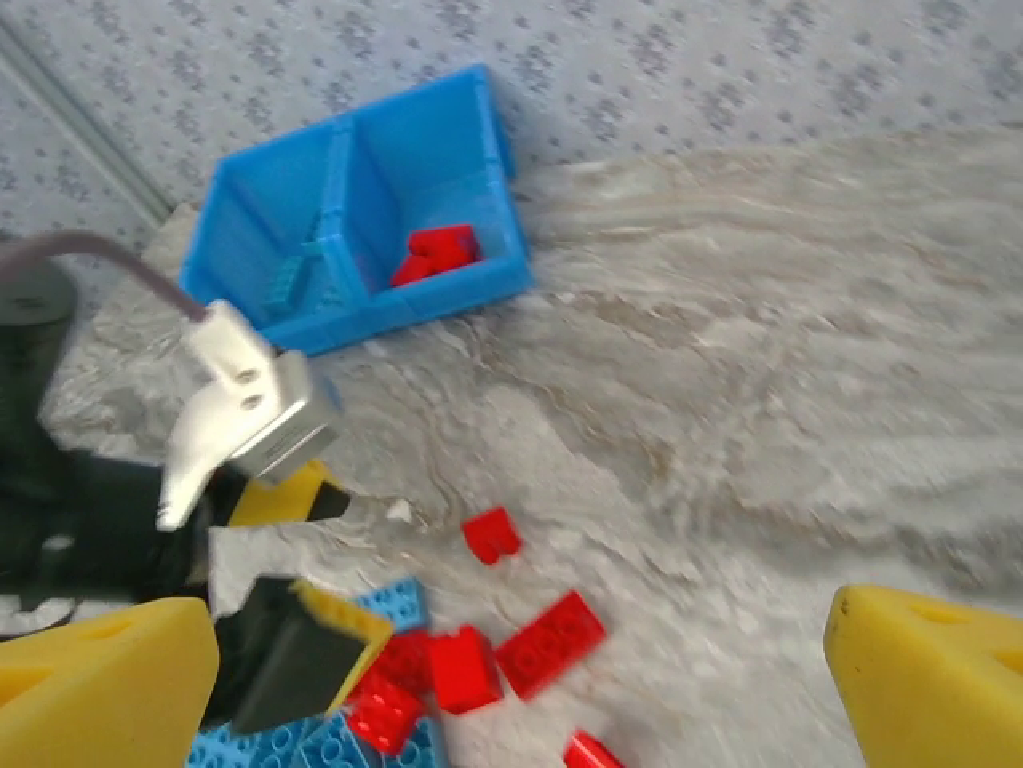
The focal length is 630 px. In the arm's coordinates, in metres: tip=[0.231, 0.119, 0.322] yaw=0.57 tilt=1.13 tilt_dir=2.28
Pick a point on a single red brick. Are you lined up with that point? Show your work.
Single red brick: at (491, 535)
Where the gripper would land if lowered straight down: below the picture
Error right in the picture ~ -0.101 m
Error up in the picture ~ 0.150 m
Picture right, in the arm's axes = (cos(yaw), sin(yaw)) = (cos(0.57), sin(0.57)) = (0.842, 0.540)
Picture up, in the arm's axes = (-sin(yaw), cos(yaw)) = (-0.540, 0.842)
Move = error right * picture right + error up * picture up = -0.101 * (0.842, 0.540) + 0.150 * (-0.540, 0.842) = (-0.166, 0.072) m
New position = tip + move = (0.231, 0.119) + (-0.166, 0.072) = (0.065, 0.191) m
Distance to move = sqrt((-0.166)**2 + 0.072**2) = 0.181 m
Lined up (within 0.02 m)? 0.181 >= 0.02, so no
